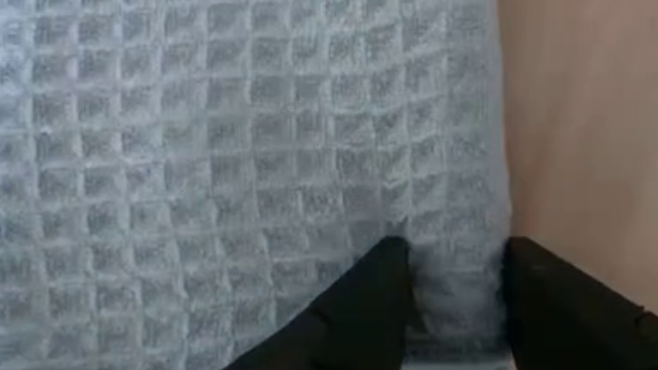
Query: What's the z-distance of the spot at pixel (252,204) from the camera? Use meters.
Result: approximately 0.11 meters
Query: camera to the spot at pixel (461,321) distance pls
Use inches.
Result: approximately 4 inches
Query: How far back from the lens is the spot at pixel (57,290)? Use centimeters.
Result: approximately 12 centimeters
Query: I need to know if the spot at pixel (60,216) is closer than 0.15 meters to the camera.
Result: yes
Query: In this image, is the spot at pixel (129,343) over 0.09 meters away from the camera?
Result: yes
